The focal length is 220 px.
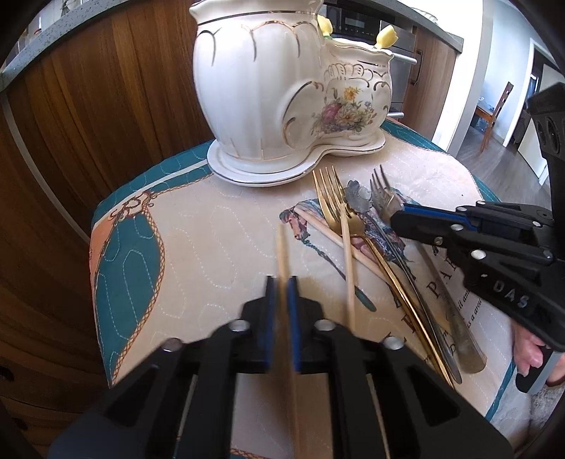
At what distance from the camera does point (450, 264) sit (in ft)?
0.429

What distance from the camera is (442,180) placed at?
190 millimetres

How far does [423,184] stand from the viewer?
184 mm

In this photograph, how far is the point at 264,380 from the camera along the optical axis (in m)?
0.095

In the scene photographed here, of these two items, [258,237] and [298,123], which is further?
[258,237]

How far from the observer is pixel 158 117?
319 mm

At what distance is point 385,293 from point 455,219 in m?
0.066

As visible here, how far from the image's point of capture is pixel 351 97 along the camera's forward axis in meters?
0.135

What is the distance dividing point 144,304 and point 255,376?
0.272ft

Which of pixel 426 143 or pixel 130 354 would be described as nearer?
pixel 130 354

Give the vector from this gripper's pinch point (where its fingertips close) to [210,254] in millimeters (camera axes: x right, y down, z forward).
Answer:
(-47, -20, 11)

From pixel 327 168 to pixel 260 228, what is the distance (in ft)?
0.250

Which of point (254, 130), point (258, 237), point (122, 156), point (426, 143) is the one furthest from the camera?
point (122, 156)

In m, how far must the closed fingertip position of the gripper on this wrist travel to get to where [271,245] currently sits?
0.031

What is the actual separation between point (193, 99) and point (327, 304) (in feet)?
1.337

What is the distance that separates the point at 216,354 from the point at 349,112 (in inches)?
6.91

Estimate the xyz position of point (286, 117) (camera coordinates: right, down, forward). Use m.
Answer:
(0.004, -0.068, 0.117)

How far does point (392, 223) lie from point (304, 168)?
76 mm

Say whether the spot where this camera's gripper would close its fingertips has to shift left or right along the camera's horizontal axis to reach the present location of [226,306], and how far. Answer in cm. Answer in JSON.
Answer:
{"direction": "left", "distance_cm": 3.1}

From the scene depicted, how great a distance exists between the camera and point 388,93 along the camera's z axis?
0.138 m

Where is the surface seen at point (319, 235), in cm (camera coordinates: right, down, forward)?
(2.8, 0.3, 15.1)

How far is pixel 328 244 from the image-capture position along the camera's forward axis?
146 mm

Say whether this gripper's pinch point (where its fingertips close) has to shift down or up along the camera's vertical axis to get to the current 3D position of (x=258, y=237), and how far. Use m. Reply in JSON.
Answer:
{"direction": "up", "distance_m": 0.031}

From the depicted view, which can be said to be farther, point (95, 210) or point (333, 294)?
point (95, 210)

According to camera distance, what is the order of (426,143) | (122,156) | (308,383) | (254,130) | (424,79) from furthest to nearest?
(424,79) > (122,156) > (426,143) > (254,130) > (308,383)

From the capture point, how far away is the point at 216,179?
185mm

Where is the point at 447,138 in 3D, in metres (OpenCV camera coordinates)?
(0.880, -0.488, 0.808)
